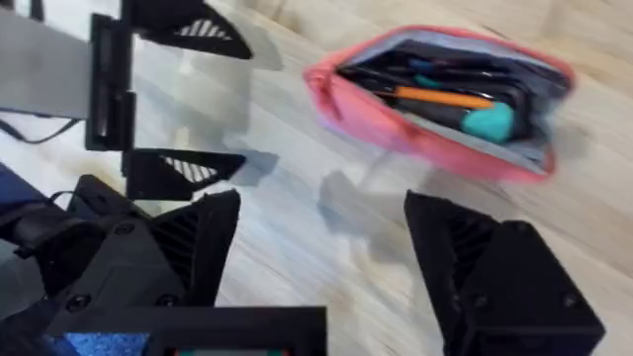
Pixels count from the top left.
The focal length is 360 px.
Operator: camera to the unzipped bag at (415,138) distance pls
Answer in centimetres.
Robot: 30.2 centimetres
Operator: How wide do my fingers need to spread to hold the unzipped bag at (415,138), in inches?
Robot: 4.2 inches
